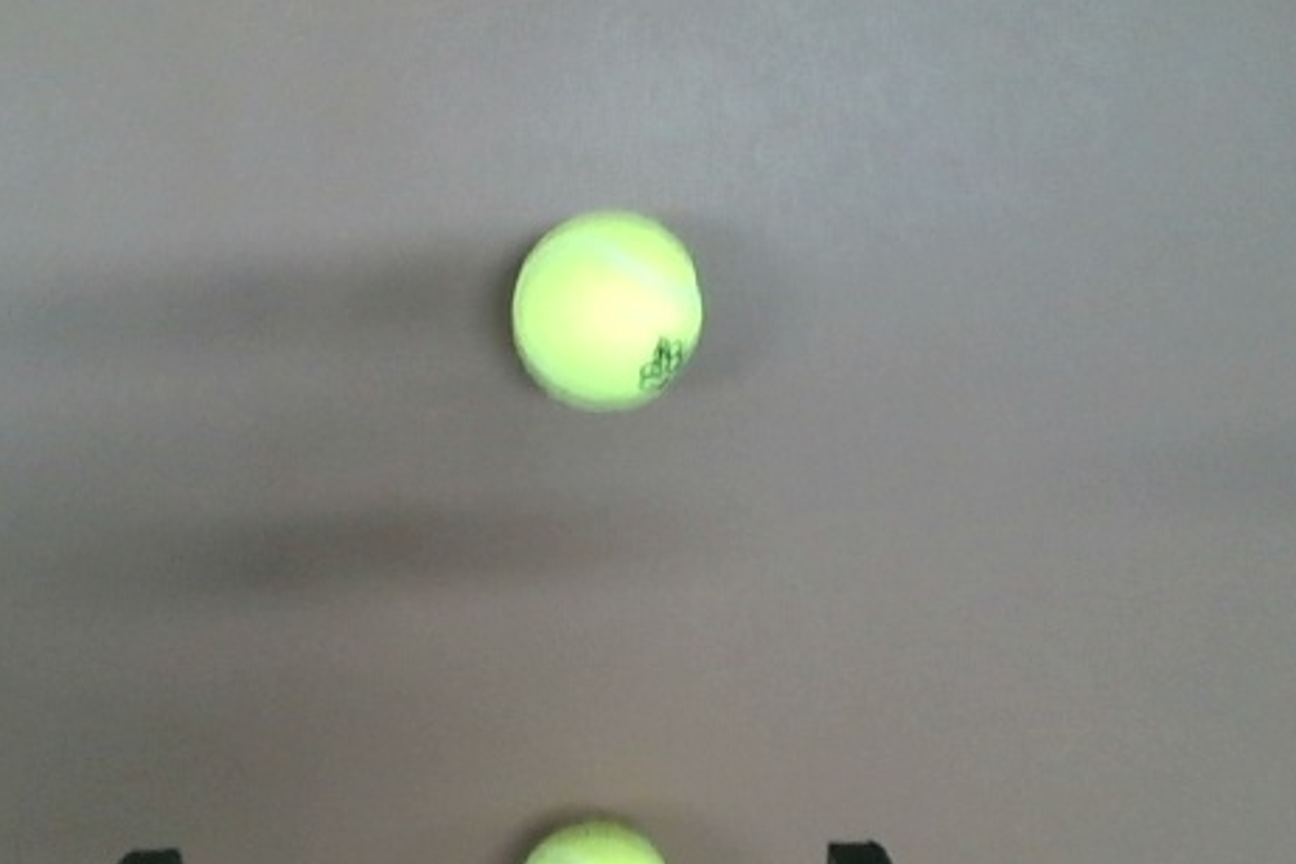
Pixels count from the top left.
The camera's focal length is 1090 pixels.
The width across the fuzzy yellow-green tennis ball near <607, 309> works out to 2.6 in.
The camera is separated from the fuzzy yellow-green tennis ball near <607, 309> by 14.6 in.
